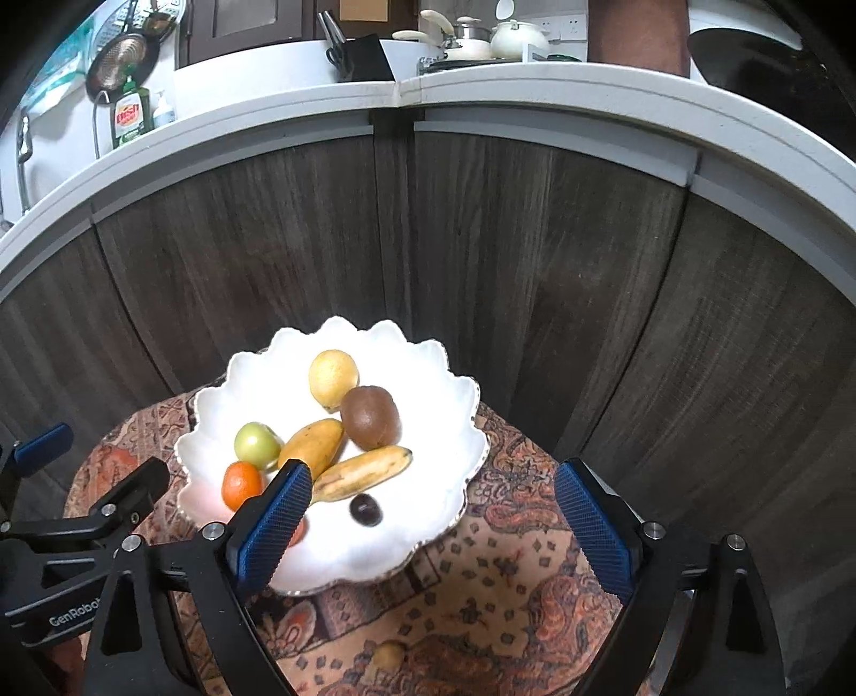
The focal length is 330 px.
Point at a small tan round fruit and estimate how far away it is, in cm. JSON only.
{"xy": [334, 373], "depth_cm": 32.5}
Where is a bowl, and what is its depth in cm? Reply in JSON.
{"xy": [266, 387], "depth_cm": 33.4}
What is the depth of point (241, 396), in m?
0.314
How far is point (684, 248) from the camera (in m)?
0.171
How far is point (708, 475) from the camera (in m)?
0.204
